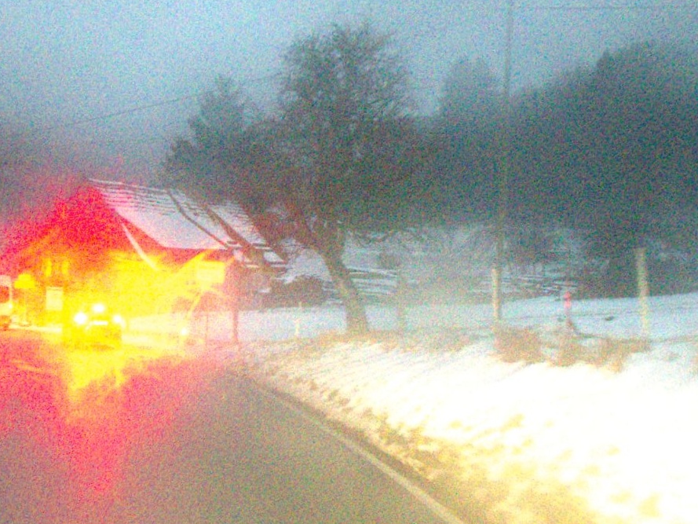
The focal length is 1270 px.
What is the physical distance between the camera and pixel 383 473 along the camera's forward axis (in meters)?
12.1

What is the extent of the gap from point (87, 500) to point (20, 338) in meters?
63.9

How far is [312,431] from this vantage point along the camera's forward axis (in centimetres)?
1636

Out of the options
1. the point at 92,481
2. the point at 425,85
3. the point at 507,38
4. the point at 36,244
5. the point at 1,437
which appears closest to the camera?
the point at 92,481

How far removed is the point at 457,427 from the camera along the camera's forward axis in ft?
43.2

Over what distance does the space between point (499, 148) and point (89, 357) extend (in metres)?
15.6

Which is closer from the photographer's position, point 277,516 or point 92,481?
point 277,516

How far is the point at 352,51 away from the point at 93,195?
49.2m

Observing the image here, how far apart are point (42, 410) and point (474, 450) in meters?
9.99

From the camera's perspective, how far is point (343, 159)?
27481 millimetres

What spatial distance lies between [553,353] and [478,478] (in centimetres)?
410

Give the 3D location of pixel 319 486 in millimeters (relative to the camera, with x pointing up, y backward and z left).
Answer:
(-1887, -11116, 259)

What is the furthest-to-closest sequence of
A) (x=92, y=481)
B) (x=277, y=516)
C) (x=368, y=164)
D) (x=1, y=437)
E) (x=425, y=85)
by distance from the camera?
1. (x=425, y=85)
2. (x=368, y=164)
3. (x=1, y=437)
4. (x=92, y=481)
5. (x=277, y=516)

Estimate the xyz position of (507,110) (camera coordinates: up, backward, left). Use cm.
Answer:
(438, -3889, -482)

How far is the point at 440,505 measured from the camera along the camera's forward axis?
10.2 m

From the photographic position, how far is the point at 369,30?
28739 millimetres

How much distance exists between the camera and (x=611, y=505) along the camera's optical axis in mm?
8205

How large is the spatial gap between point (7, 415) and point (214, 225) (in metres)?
21.5

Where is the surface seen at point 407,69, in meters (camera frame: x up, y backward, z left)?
(4.52, -31.56, -1.43)

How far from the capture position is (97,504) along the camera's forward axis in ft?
33.1

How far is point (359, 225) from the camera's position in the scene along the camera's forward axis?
97.7 feet

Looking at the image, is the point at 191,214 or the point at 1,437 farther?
the point at 191,214

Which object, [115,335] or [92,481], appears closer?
[92,481]
